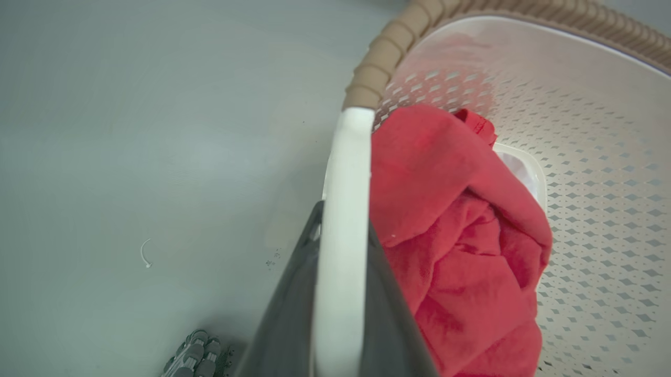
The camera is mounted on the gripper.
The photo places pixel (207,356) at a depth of 19.9 cm.
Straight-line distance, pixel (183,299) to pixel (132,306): 4.3 cm.
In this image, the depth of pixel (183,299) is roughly 21.8 cm.
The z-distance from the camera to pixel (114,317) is 21.3 cm.
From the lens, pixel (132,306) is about 21.2 cm away.
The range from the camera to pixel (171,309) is 21.7 cm.
